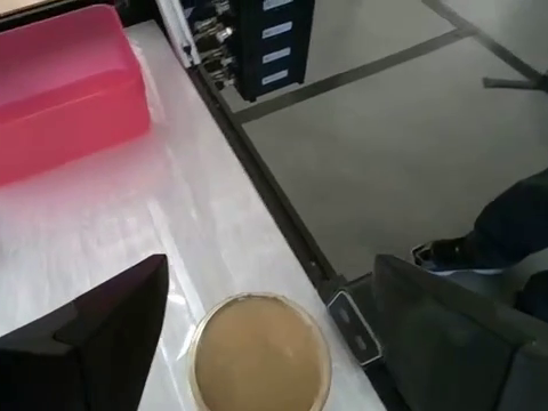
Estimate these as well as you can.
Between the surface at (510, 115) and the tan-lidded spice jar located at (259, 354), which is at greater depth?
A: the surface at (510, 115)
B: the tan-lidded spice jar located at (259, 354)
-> A
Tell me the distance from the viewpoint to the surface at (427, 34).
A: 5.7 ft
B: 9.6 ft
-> A
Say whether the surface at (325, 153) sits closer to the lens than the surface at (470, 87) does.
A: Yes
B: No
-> A
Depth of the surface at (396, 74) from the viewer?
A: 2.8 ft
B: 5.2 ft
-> B
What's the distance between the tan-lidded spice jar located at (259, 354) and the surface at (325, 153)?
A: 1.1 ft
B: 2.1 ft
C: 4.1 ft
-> C
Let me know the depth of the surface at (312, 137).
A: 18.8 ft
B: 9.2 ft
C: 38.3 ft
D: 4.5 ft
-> D
